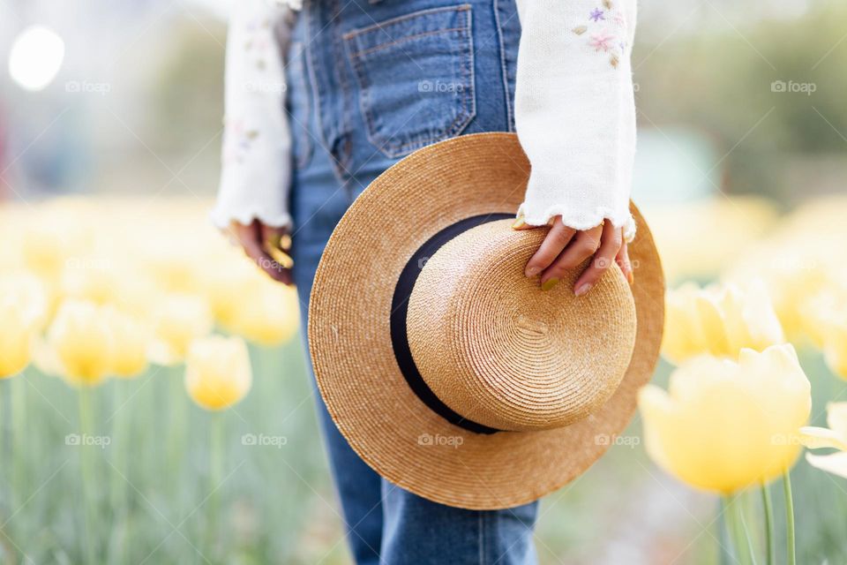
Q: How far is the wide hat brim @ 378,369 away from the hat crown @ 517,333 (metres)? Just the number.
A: 0.136
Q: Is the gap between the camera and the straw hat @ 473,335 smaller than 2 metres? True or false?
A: True
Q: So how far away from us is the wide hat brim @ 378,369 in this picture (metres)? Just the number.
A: 1.110
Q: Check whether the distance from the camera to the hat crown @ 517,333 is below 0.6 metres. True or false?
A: False
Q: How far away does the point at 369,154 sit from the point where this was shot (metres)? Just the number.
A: 1.152
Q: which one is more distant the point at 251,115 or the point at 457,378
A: point at 251,115
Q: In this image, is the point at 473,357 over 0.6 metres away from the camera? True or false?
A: True
